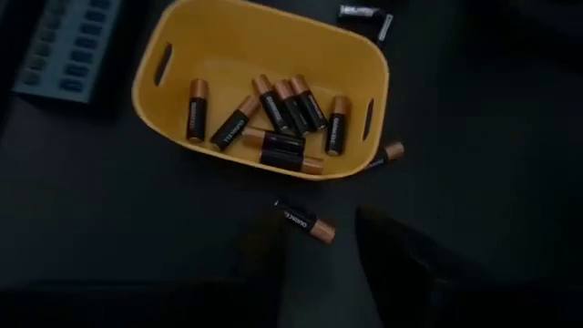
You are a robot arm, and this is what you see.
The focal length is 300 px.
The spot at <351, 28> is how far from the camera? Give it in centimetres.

28.0 cm

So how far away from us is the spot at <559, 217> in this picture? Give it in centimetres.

25.5 cm

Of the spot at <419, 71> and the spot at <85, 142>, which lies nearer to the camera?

the spot at <85, 142>

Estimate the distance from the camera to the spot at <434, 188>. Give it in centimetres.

24.8 cm

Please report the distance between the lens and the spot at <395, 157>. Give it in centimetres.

24.2 cm

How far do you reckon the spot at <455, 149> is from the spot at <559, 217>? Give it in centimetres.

10.7 cm

